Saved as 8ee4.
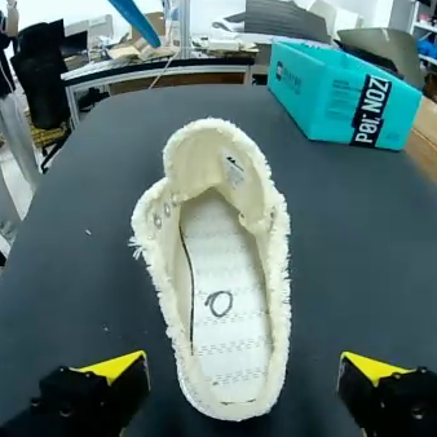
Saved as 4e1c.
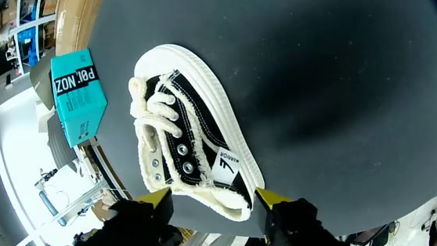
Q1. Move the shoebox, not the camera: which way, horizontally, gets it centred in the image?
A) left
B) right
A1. B

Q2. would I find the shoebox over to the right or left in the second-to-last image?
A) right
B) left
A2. A

